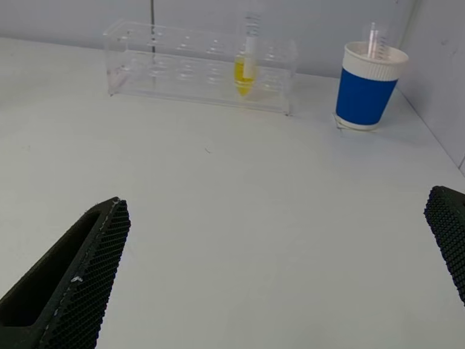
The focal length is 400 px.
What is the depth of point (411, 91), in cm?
60.7
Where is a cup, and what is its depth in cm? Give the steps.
Pixel: (371, 74)
Edges: (361, 129), (375, 58)
Apparent size = sqrt((375 - 361)^2 + (129 - 58)^2) = 72 px
Actual size: about 8.8 cm
Distance from the camera = focal length * actual size / apparent size = 400 * 8.8 / 72 = 48.9 cm
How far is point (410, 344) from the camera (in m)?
0.258
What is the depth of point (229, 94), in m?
0.522
